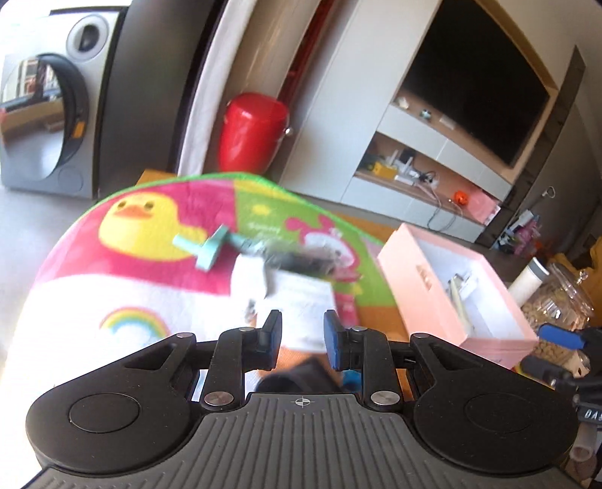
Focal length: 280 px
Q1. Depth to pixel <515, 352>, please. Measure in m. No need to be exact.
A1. Approximately 0.26 m

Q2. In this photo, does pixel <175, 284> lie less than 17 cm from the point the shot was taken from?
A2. No

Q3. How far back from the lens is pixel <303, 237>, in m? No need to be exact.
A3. Approximately 0.37 m

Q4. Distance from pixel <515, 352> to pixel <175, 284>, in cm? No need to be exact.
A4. Approximately 40 cm

